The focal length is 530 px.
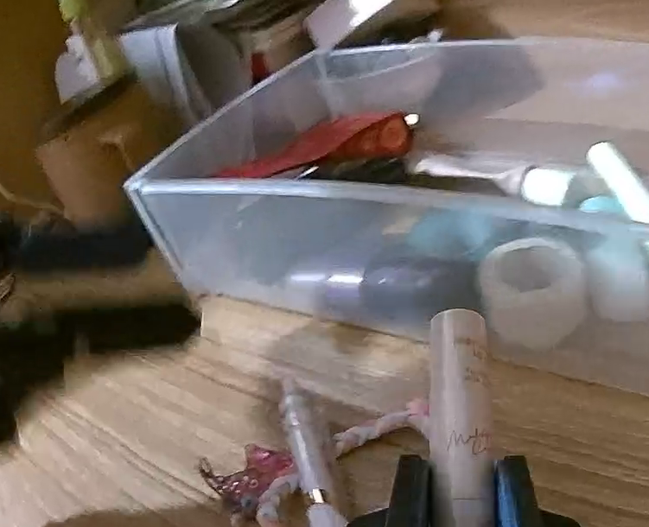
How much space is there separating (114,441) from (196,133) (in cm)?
16.0

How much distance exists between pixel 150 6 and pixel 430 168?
15.51 inches

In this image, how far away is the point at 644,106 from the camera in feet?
0.756

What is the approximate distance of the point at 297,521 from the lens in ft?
0.546

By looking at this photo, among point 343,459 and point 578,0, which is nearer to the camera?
point 343,459

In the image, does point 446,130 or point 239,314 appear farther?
point 446,130

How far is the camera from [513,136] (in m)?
0.292

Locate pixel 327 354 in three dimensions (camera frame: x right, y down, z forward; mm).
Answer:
(1, 39, 227)

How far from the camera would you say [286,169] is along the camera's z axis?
26.0 cm

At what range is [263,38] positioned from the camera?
37.1 cm

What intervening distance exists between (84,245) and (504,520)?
0.573ft

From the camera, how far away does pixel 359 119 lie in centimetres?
30.9

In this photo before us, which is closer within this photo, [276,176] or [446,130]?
[276,176]

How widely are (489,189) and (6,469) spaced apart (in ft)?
0.991

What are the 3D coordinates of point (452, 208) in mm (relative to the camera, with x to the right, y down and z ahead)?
(36, -16, 150)

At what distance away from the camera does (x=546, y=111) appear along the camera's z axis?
0.268m

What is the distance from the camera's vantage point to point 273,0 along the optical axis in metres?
0.357

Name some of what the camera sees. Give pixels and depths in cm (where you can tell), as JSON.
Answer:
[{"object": "pale cosmetic tube", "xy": [460, 408], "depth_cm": 11.7}, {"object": "white pen", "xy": [314, 469], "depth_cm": 16.3}, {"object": "pink-and-white braided cord", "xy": [371, 434]}, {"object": "red glittery charm", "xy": [244, 473], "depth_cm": 18.7}]
